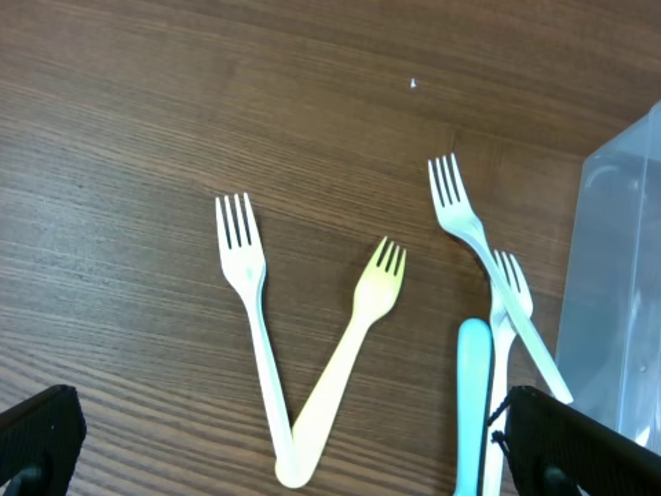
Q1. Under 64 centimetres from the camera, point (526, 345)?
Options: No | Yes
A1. Yes

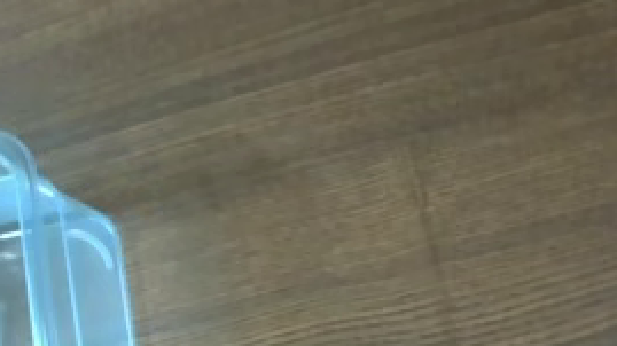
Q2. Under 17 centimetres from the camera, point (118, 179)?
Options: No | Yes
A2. No

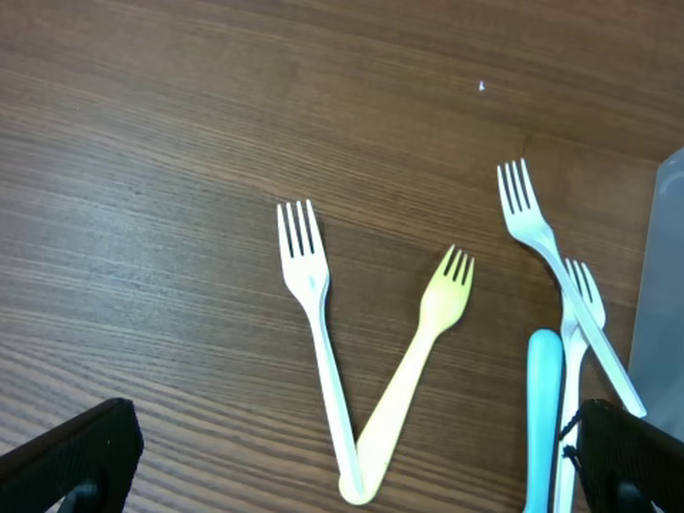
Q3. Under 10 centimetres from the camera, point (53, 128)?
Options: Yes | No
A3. No

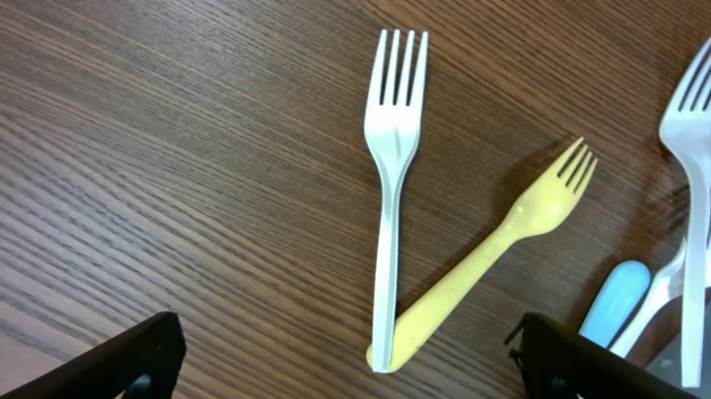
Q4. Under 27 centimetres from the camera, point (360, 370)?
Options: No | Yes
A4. Yes

